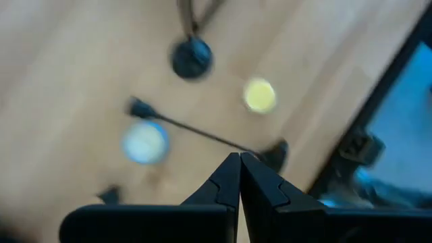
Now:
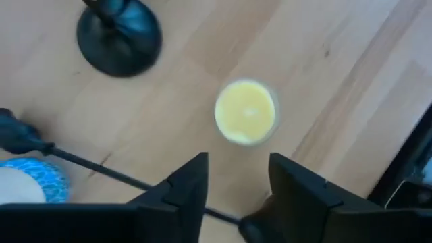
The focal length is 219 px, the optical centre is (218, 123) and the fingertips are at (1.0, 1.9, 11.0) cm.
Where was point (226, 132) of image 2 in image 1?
[250, 105]
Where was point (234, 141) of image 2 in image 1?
[254, 110]
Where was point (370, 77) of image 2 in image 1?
[331, 76]
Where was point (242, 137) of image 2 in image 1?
[258, 107]
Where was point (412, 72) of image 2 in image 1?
[357, 74]
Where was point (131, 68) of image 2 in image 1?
[196, 75]
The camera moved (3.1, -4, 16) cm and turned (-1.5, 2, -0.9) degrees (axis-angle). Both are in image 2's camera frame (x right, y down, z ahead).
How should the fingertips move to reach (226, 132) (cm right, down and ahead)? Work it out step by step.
Match in image 1: (250, 105)
Lens distortion: small
Without the rotation = (250, 105) rotated by (1.5, -2, 0.9) degrees = (243, 100)
Disparity in y = 100 - 132 = -32 px
Pixels from centre = 100 - 123 = -23 px
Depth = (focal length * move down - pixels from centre * move ahead) / disparity = (219 * (-4) - (-23) * 16) / (-32) = (-876 - (-368)) / (-32) = -508 / (-32) = 15.9 cm
Right of the camera = (x - centre x) * depth / focal length = (226 - 218) * 15.9 / 219 = 0.6 cm
Down from the camera = (y - centre y) * depth / focal length = (132 - 123) * 15.9 / 219 = 0.7 cm
Offset = (right, down, depth) - fingertips = (0.6, 0.7, 15.9) - (1.0, 1.9, 11.0) = (-0.4, -1.2, 4.9) cm
Between the fingers? no
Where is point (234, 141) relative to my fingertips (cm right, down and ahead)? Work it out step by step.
Match in image 1: (254, 110)
Lens distortion: small
Without the rotation = (254, 110) rotated by (1.5, -2, 0.9) degrees = (246, 105)
Disparity in y = 105 - 141 = -36 px
Pixels from centre = 105 - 123 = -18 px
Depth = (focal length * move down - pixels from centre * move ahead) / disparity = (219 * (-4) - (-18) * 16) / (-36) = (-876 - (-288)) / (-36) = -588 / (-36) = 16.3 cm
Right of the camera = (x - centre x) * depth / focal length = (234 - 218) * 16.3 / 219 = 1.2 cm
Down from the camera = (y - centre y) * depth / focal length = (141 - 123) * 16.3 / 219 = 1.3 cm
Offset = (right, down, depth) - fingertips = (1.2, 1.3, 16.3) - (1.0, 1.9, 11.0) = (0.2, -0.6, 5.3) cm
Between the fingers? no
